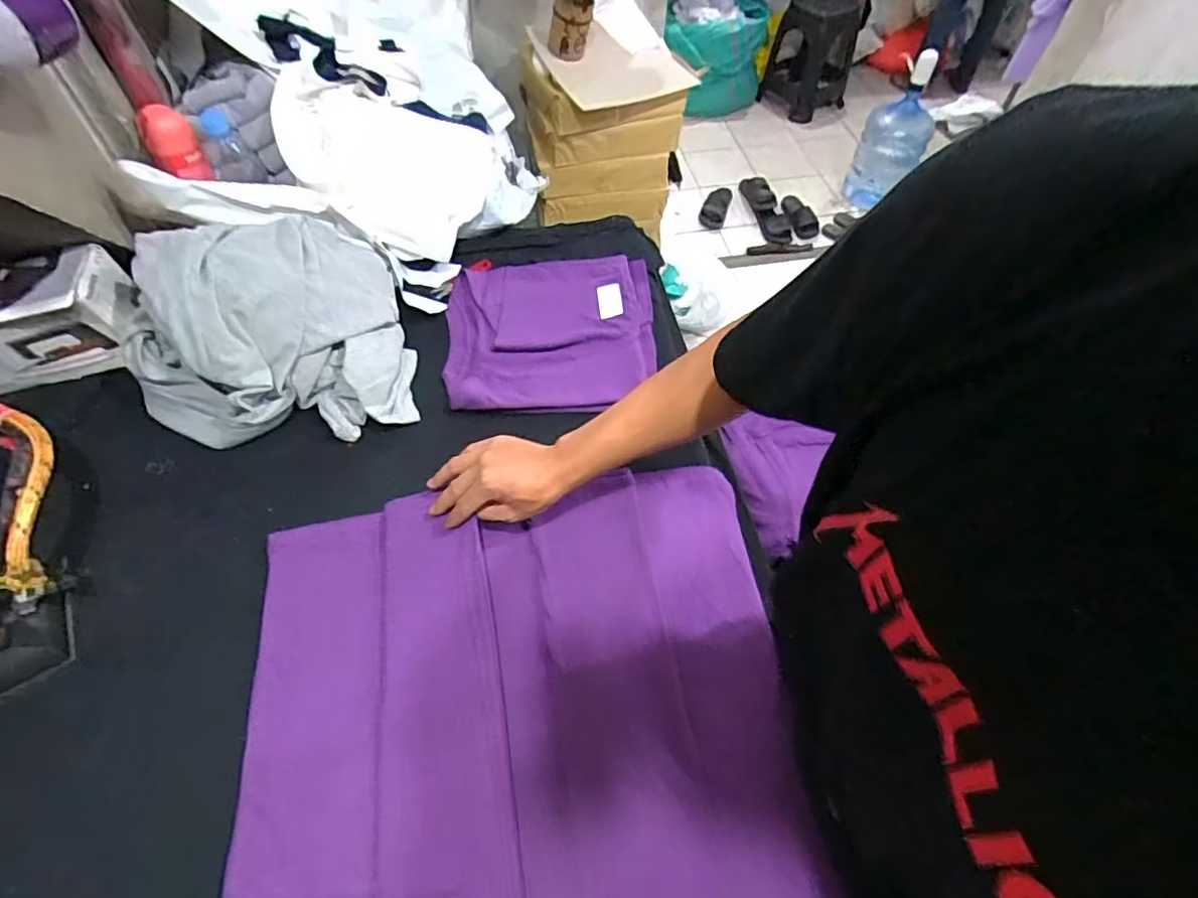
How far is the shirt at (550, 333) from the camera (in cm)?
84.9
